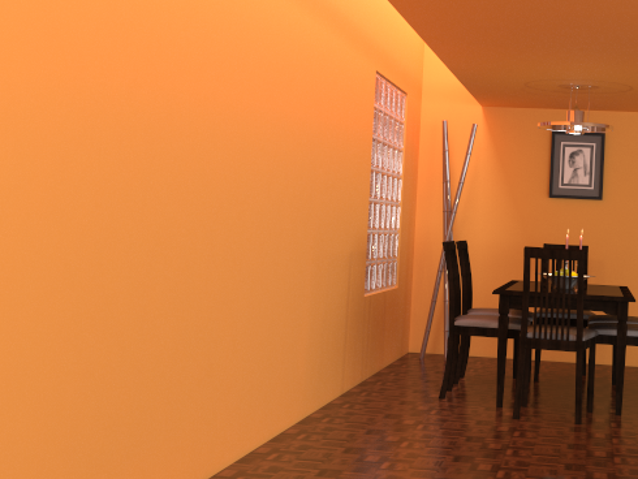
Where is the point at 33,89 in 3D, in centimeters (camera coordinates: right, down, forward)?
(-62, -33, 261)

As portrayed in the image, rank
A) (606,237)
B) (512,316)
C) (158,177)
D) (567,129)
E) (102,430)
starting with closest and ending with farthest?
(102,430) < (158,177) < (512,316) < (567,129) < (606,237)

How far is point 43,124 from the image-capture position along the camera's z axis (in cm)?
266

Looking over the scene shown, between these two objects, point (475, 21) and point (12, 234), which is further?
point (475, 21)

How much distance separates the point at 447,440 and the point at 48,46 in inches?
105

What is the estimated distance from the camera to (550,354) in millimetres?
7743

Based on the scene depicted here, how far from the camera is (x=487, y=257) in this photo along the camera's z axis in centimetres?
784

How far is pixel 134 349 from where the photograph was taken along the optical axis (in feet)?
10.7

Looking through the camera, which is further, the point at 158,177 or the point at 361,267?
the point at 361,267

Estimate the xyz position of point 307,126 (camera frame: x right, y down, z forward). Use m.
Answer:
(-0.05, -0.48, 4.95)

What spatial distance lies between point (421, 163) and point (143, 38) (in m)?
4.91

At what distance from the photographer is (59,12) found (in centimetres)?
270

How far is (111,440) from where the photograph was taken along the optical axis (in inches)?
124

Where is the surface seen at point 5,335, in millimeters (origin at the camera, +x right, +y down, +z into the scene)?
(-661, 201, 2565)

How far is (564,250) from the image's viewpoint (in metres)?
5.22

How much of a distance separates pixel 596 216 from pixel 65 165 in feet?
17.9

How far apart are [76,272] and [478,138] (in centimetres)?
531

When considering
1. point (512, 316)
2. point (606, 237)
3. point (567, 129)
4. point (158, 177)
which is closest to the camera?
point (158, 177)

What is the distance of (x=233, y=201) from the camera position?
4.02 metres

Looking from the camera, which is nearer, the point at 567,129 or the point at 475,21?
the point at 475,21

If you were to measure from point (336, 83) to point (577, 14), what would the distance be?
56.0 inches

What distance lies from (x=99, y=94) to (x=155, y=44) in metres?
0.38

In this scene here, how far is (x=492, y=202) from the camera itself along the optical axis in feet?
25.7
